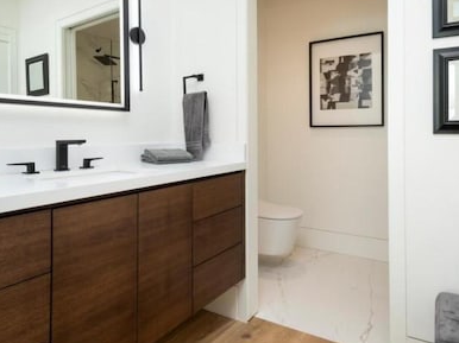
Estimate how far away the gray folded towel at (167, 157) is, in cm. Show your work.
Edges: (140, 157), (193, 156)
Actual span ≈ 29.8 cm
Apparent span = sqrt((193 - 140)^2 + (157 - 156)^2) = 53 px
Focal length ≈ 330 px
Depth = focal length * actual span / apparent span = 330 * 29.8 / 53 = 185.5 cm
